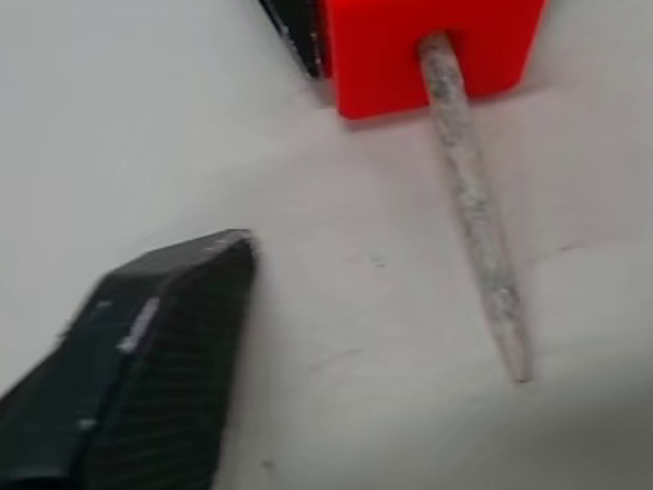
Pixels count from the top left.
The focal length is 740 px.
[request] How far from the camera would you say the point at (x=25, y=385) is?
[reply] 7.0 cm
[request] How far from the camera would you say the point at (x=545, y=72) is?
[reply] 11.0 cm
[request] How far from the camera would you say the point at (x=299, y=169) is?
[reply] 10.9 cm
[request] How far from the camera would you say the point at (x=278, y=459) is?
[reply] 9.6 cm
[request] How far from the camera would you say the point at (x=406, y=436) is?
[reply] 9.5 cm
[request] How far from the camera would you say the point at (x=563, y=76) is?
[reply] 10.9 cm
